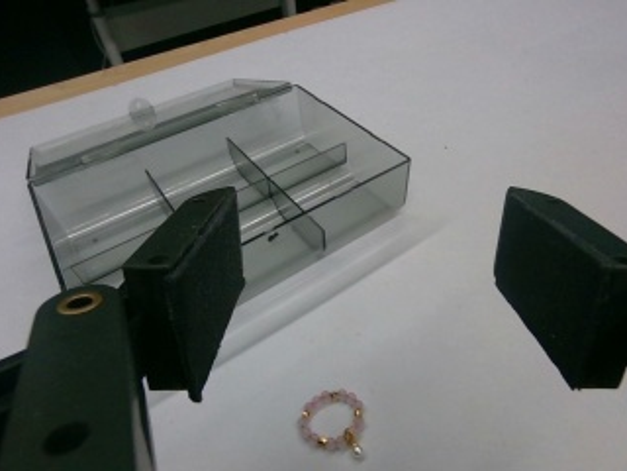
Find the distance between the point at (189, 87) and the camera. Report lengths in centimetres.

43.2 centimetres

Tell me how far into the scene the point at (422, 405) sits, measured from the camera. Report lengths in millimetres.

185 millimetres

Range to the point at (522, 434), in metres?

0.171 metres

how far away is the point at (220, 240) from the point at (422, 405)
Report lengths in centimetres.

13.6 centimetres

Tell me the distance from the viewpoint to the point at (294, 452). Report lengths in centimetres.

17.7 centimetres

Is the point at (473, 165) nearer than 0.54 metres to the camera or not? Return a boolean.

true

